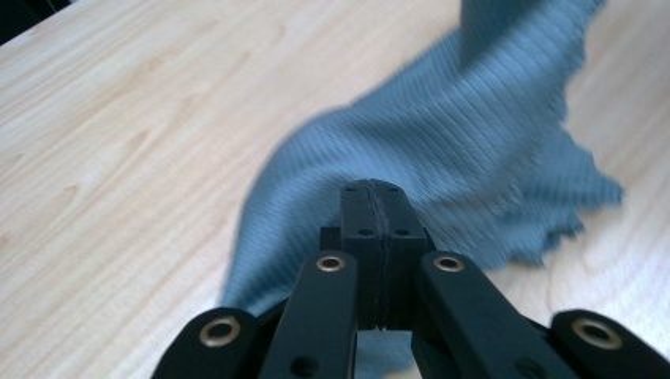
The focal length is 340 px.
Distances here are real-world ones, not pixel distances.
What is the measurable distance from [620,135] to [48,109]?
350mm

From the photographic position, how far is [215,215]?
0.17 meters

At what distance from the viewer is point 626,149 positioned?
0.471 ft

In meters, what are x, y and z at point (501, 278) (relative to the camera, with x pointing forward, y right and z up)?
(0.111, 0.054, -0.029)

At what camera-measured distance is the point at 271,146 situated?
0.608ft

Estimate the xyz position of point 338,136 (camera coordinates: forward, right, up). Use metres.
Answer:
(0.109, 0.001, 0.017)

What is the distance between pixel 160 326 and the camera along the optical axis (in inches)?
5.70

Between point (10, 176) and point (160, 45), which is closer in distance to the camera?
point (10, 176)

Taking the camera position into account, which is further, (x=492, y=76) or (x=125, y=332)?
(x=125, y=332)

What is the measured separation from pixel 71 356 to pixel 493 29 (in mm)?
208

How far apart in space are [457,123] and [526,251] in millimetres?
55

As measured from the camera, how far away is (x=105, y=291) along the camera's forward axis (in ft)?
0.52

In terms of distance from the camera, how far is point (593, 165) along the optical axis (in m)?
0.14

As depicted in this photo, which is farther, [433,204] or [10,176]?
[10,176]

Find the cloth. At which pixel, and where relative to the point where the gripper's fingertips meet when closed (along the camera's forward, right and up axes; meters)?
[441, 149], offset (-0.016, 0.021, 0.019)

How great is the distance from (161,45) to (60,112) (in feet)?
0.28

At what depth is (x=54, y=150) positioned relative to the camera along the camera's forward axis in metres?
0.22

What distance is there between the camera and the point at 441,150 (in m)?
0.10
